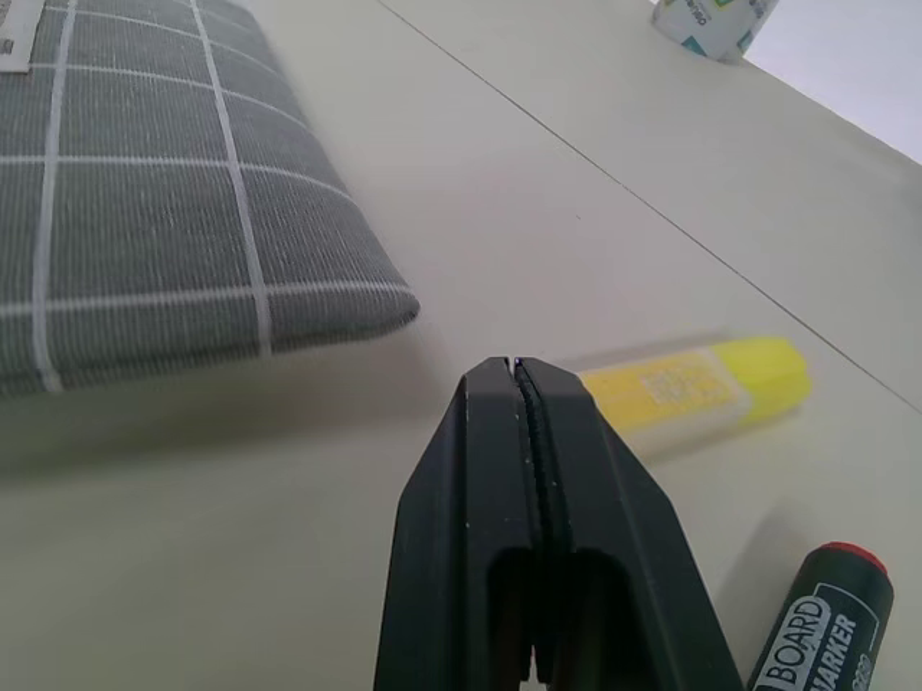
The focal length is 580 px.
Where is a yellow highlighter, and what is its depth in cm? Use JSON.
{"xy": [667, 402], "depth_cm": 15.7}
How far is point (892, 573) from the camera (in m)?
0.15
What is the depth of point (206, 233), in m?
0.12
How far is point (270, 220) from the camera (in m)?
0.13
